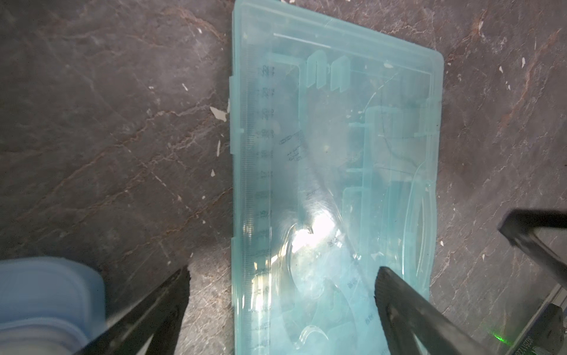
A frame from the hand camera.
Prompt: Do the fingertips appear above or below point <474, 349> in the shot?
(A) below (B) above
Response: B

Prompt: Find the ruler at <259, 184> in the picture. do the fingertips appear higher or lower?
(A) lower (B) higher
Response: A

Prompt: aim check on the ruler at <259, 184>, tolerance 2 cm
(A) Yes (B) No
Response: B

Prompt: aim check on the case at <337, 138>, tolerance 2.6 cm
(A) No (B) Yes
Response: A

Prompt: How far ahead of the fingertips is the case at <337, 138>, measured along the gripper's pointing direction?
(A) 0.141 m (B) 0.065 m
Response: B

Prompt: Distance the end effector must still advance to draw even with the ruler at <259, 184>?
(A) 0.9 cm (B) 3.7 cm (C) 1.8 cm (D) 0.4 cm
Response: B

